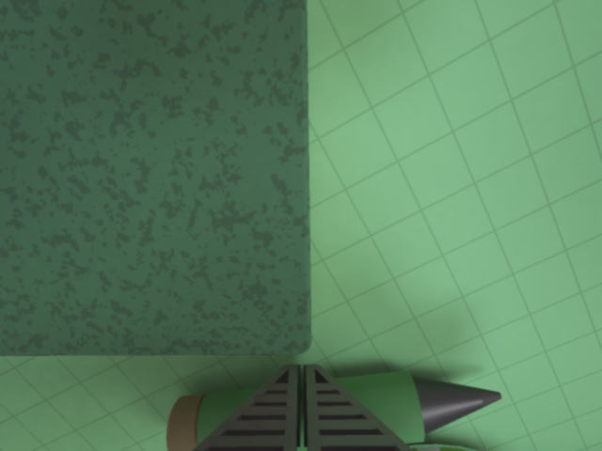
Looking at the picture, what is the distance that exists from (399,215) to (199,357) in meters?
0.075

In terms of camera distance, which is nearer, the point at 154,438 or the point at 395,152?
the point at 395,152

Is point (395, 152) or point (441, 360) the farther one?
point (441, 360)

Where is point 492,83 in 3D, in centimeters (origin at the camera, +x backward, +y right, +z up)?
(-8.5, 4.6, 3.4)

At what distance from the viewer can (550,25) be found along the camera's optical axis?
8.0cm

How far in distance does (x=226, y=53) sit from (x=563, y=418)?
148 mm

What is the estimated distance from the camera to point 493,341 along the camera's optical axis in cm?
10.8

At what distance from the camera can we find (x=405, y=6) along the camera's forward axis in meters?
0.080

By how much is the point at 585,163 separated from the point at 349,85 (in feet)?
0.209

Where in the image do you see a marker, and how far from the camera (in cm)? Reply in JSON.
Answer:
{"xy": [379, 393], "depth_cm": 9.9}

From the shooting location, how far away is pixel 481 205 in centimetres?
9.4

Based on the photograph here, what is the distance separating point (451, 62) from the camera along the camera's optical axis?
0.083 meters

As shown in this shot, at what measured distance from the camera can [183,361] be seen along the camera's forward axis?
0.112 metres

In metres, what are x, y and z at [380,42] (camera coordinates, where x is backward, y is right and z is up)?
(-0.082, 0.019, 0.043)

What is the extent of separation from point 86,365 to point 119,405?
18 millimetres

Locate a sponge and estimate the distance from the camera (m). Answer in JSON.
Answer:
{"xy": [154, 178], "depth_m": 0.067}

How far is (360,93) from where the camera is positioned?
8.6cm

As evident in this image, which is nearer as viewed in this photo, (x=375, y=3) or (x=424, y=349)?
(x=375, y=3)

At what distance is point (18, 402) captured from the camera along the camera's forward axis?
0.391 feet
